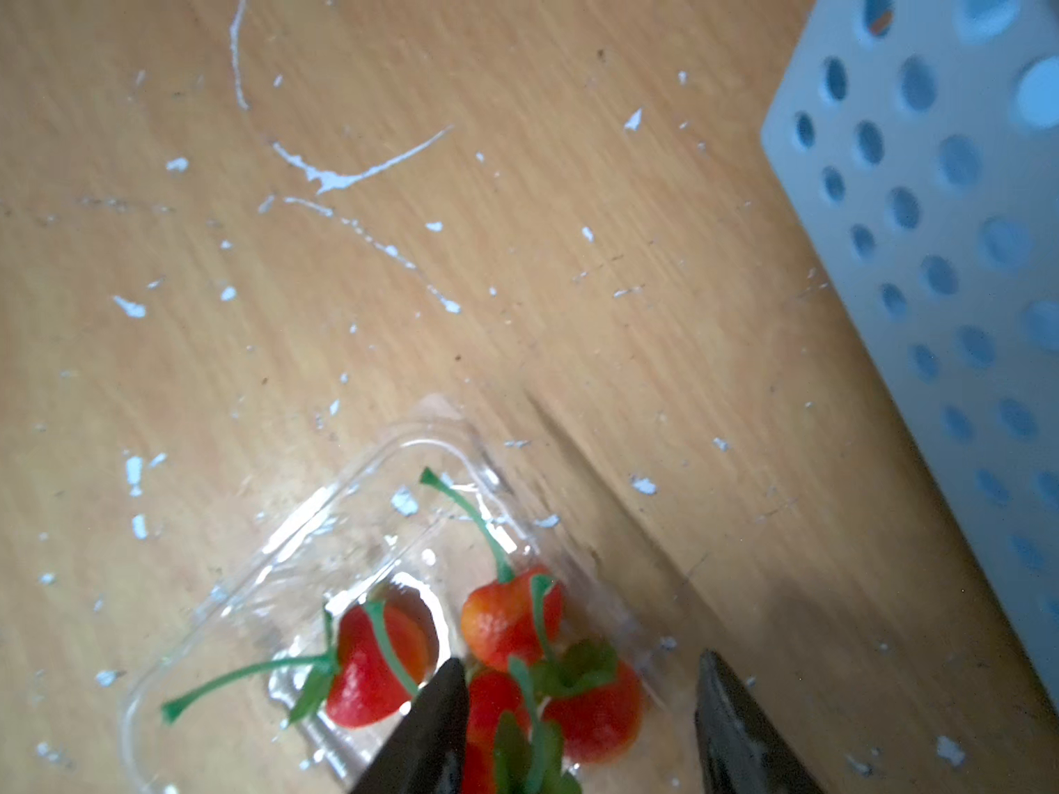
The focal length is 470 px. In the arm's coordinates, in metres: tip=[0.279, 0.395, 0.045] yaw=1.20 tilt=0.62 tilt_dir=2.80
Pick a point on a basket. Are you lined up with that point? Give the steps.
Basket: pixel (1013, 290)
Going straight down, the gripper lands at: (568, 634)
Error right in the picture ≈ 0.076 m
Error up in the picture ≈ 0.067 m
Picture right, in the arm's axes = (cos(yaw), sin(yaw)) = (cos(1.20), sin(1.20)) = (0.362, 0.932)
Picture up, in the arm's axes = (-sin(yaw), cos(yaw)) = (-0.932, 0.362)
Move = error right * picture right + error up * picture up = 0.076 * (0.362, 0.932) + 0.067 * (-0.932, 0.362) = (-0.035, 0.095) m
New position = tip + move = (0.279, 0.395) + (-0.035, 0.095) = (0.244, 0.490) m
Length of the move = sqrt((-0.035)^2 + 0.095^2) = 0.101 m
Lined up (within 0.02 m)? 0.101 >= 0.02, so no
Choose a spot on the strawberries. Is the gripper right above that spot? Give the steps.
Strawberries: pixel (500, 621)
Going straight down, the gripper lands at: (568, 634)
Error right in the picture ≈ -0.017 m
Error up in the picture ≈ 0.005 m
Picture right, in the arm's axes = (cos(yaw), sin(yaw)) = (cos(1.20), sin(1.20)) = (0.362, 0.932)
Picture up, in the arm's axes = (-sin(yaw), cos(yaw)) = (-0.932, 0.362)
Move = error right * picture right + error up * picture up = -0.017 * (0.362, 0.932) + 0.005 * (-0.932, 0.362) = (-0.011, -0.014) m
New position = tip + move = (0.279, 0.395) + (-0.011, -0.014) = (0.268, 0.381) m
Length of the move = sqrt((-0.011)^2 + (-0.014)^2) = 0.018 m
Lined up (within 0.02 m)? 0.018 < 0.02, so yes
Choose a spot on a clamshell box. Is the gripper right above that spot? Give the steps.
Clamshell box: pixel (299, 580)
Going straight down, the gripper lands at: (568, 634)
Error right in the picture ≈ -0.079 m
Error up in the picture ≈ 0.011 m
Picture right, in the arm's axes = (cos(yaw), sin(yaw)) = (cos(1.20), sin(1.20)) = (0.362, 0.932)
Picture up, in the arm's axes = (-sin(yaw), cos(yaw)) = (-0.932, 0.362)
Move = error right * picture right + error up * picture up = -0.079 * (0.362, 0.932) + 0.011 * (-0.932, 0.362) = (-0.039, -0.070) m
New position = tip + move = (0.279, 0.395) + (-0.039, -0.070) = (0.240, 0.325) m
Length of the move = sqrt((-0.039)^2 + (-0.070)^2) = 0.080 m
Lined up (within 0.02 m)? 0.080 >= 0.02, so no
